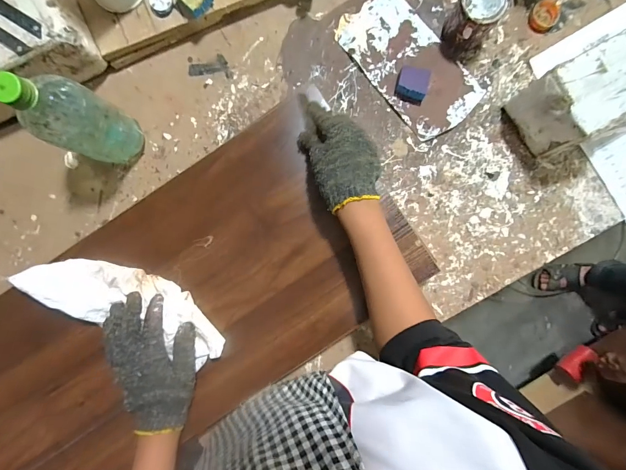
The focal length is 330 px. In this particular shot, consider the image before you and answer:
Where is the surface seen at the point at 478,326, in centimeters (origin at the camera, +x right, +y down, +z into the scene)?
(61.4, 33.9, 121.6)

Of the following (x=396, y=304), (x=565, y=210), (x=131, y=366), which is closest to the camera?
(x=396, y=304)

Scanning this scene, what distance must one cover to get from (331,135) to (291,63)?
20.5 centimetres

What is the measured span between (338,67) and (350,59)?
0.076 ft

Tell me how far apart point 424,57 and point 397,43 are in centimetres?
4.8

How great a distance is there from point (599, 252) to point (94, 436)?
5.885 feet

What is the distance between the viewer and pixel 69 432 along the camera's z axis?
1.529ft

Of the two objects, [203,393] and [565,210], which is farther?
[565,210]

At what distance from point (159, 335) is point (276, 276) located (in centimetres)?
16.9

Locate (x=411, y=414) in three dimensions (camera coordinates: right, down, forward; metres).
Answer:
(0.071, 0.129, 0.236)

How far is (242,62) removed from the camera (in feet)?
1.688

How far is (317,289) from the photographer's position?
0.464 m

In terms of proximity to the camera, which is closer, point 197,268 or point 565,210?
point 197,268

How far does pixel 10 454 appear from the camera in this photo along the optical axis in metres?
0.470

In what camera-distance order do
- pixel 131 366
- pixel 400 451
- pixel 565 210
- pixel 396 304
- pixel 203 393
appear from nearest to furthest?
pixel 400 451, pixel 396 304, pixel 131 366, pixel 203 393, pixel 565 210

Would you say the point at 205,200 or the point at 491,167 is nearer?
the point at 205,200

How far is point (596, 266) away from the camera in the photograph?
1.242 metres

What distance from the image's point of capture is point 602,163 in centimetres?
52.7

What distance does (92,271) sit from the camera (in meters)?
0.446

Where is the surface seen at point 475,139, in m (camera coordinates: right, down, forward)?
(0.255, -0.150, 0.517)

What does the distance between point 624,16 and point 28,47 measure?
855 millimetres

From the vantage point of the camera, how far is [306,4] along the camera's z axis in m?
0.517

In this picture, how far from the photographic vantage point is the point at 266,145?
1.523 feet
